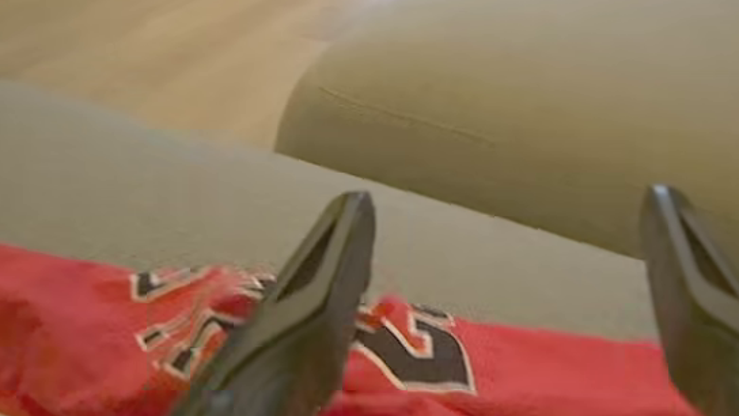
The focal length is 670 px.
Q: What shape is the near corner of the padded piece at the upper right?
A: Rounded
Q: For this image, determine the depth of the spot at pixel <64, 291>. Round it.
A: 13 inches
Q: depth check: the spot at pixel <8, 42> beyond the point at <632, 16>? (yes/no)
A: yes
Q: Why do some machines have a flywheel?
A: A flywheel stores rotational energy and helps keep the machine's speed steady.
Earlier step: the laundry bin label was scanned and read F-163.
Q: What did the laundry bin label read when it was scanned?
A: F-163
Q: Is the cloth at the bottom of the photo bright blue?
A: No, it's red.
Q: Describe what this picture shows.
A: Two dark gripper fingers reach over a red cloth with dark, light-edged markings, lying by a greyish-green padded surface with a wooden-looking surface beyond.
